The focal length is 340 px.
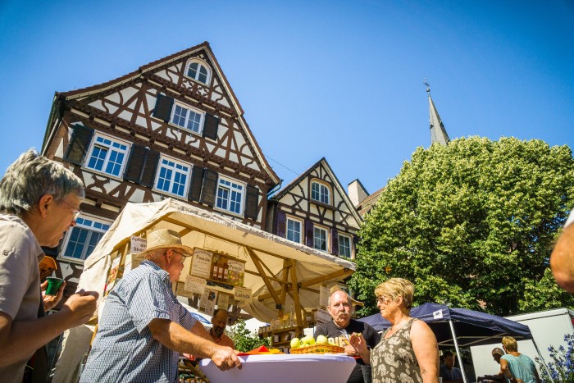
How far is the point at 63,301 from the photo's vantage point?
10258 mm

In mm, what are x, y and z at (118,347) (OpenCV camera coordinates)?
(-839, 776, 1688)

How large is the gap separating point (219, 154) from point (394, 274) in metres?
9.61

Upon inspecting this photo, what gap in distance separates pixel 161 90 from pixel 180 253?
1456 cm

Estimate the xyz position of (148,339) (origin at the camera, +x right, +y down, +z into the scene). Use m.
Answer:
(-0.70, 0.75, 1.71)

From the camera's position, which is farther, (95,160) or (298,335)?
(95,160)

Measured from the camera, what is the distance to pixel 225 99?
1708cm

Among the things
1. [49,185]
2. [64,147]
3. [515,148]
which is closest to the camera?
[49,185]

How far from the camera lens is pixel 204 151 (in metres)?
14.9

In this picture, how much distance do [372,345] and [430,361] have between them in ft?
4.13

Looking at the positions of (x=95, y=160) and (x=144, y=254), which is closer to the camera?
(x=144, y=254)

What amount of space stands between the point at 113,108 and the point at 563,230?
15122 millimetres

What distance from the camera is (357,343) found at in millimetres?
2623

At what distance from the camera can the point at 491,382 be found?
8109 millimetres

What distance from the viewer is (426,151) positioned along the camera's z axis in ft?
61.7

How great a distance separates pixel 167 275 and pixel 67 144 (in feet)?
40.2

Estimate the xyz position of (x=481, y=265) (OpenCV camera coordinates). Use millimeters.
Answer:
(8516, 3227, 14828)

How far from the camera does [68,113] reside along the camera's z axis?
12367 mm

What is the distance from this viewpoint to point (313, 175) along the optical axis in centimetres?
1977

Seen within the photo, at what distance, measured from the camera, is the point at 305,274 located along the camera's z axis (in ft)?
23.4

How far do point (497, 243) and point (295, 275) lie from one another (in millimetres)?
11018

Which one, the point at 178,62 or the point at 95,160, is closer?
the point at 95,160

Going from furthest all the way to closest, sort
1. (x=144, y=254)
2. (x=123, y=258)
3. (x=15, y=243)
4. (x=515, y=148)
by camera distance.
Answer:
(x=515, y=148) → (x=123, y=258) → (x=144, y=254) → (x=15, y=243)
